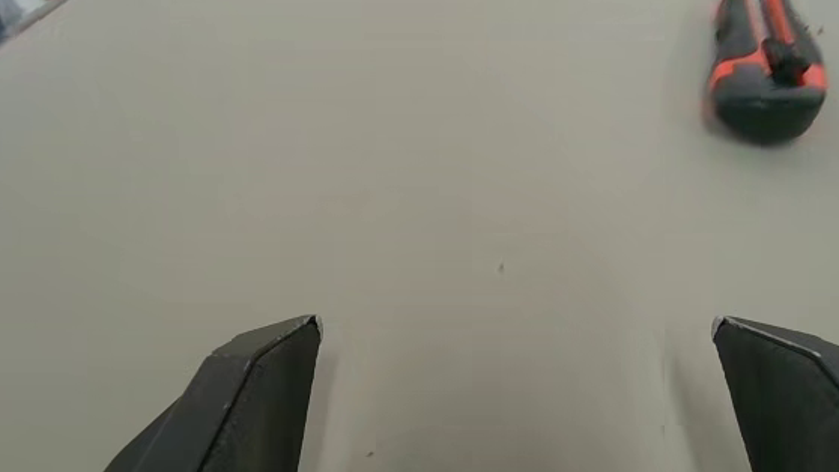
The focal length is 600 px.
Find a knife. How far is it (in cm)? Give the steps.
Location: (761, 80)
Endpoints: (714, 59), (825, 71)
Size in the image = √((825 - 714)² + (71 - 59)²) = 112 px
True size ≈ 3.6 cm
Distance = focal length · true size / size in the image = 600 · 3.6 / 112 = 19.3 cm
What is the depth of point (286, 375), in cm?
8.9
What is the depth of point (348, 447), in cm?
11.0
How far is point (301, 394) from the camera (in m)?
0.10
